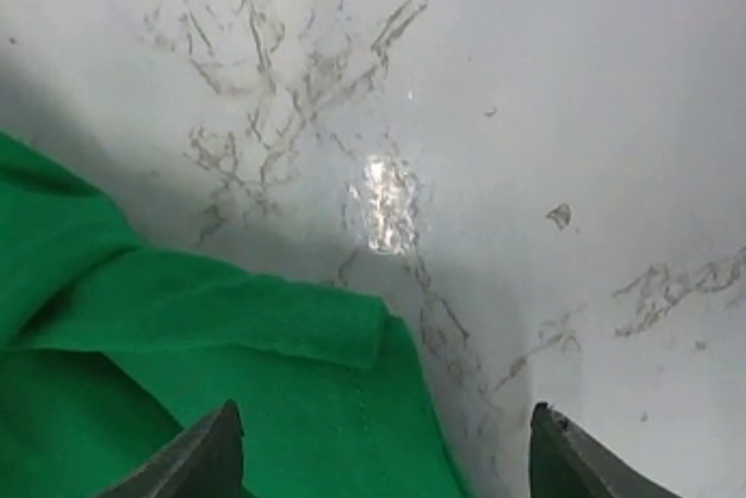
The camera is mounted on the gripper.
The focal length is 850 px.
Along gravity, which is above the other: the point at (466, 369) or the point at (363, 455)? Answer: The point at (363, 455).
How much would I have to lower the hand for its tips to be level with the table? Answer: 58 mm.
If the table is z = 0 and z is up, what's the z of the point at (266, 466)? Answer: 30 mm.
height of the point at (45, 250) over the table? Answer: 33 mm.
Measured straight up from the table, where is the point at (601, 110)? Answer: 0 mm.
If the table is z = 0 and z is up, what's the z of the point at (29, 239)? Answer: 28 mm.
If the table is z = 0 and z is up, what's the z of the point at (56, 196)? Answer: 17 mm.
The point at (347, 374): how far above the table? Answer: 30 mm.
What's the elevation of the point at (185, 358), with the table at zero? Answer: 36 mm.
